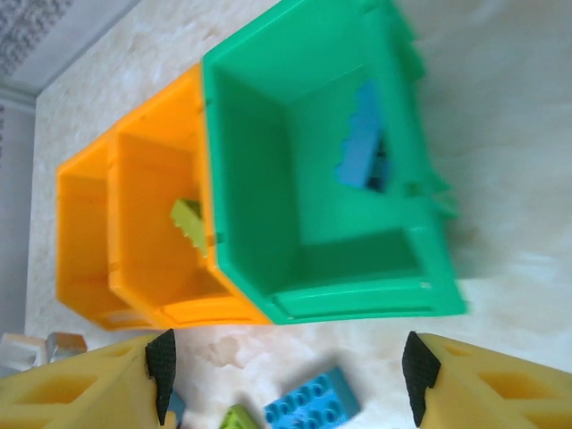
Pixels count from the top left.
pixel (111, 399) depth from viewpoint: 0.063 m
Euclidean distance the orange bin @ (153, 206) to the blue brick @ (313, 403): 0.203 m
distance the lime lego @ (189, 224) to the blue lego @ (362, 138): 0.166 m
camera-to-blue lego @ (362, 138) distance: 0.205 m
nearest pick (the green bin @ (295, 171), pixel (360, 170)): Pixel (360, 170)
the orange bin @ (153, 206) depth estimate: 0.306 m
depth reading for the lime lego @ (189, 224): 0.298 m
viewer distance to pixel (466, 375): 0.067 m
